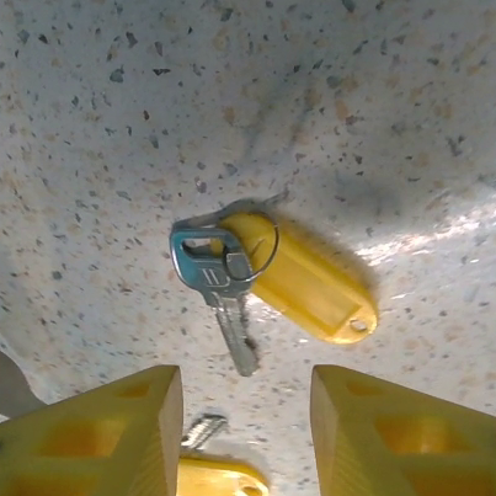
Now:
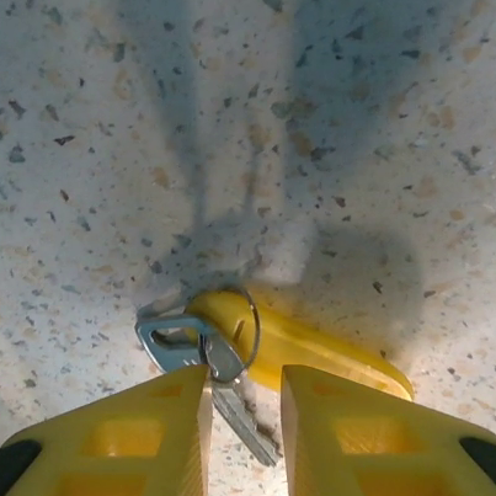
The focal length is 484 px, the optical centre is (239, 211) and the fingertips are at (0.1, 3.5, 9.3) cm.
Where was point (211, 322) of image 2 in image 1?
[236, 237]
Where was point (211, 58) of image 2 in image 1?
[293, 34]
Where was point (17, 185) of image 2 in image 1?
[109, 100]
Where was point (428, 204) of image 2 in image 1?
[420, 173]
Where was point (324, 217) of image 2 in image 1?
[343, 169]
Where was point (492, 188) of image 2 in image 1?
[467, 169]
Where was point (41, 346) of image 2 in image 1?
[79, 242]
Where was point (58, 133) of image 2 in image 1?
[158, 65]
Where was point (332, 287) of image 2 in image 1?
[336, 226]
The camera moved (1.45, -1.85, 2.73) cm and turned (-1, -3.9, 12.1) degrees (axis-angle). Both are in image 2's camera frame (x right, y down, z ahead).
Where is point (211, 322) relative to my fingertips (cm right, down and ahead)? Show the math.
In image 1: (236, 237)
Lens distortion: small
With the camera's turn undone = (236, 237) rotated by (1, 3.9, -12.1) degrees = (273, 225)
Shift in y = 225 - 322 = -97 px
Pixels from centre = 225 - 211 = 14 px
Depth = (focal length * move down - pixels from centre * move ahead) / shift = (484 * (-1.85) - 14 * 2.73) / (-97) = (-895.4 - 38.22) / (-97) = -933.62 / (-97) = 9.6 cm
Right of the camera = (x - centre x) * depth / focal length = (211 - 239) * 9.6 / 484 = -0.6 cm
Down from the camera = (y - centre y) * depth / focal length = (322 - 211) * 9.6 / 484 = 2.2 cm
From the fingertips = (right, down, depth) - fingertips = (-0.6, 2.2, 9.6) - (0.1, 3.5, 9.3) = (-0.7, -1.3, 0.3) cm
Between the fingers? maybe
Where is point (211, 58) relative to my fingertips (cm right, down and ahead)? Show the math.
In image 1: (293, 34)
Lens distortion: small
With the camera's turn undone = (293, 34) rotated by (1, 3.9, -12.1) degrees = (287, 12)
Shift in x = 287 - 211 = 76 px
Pixels from centre = 287 - 239 = 48 px
Depth = (focal length * move right - pixels from centre * move ahead) / shift = (484 * 1.45 - 48 * 2.73) / 76 = (701.8 - 131.04) / 76 = 570.76 / 76 = 7.5 cm
Right of the camera = (x - centre x) * depth / focal length = (211 - 239) * 7.5 / 484 = -0.4 cm
Down from the camera = (y - centre y) * depth / focal length = (58 - 211) * 7.5 / 484 = -2.4 cm
From the fingertips = (right, down, depth) - fingertips = (-0.4, -2.4, 7.5) - (0.1, 3.5, 9.3) = (-0.5, -5.9, -1.8) cm
Between the fingers? no
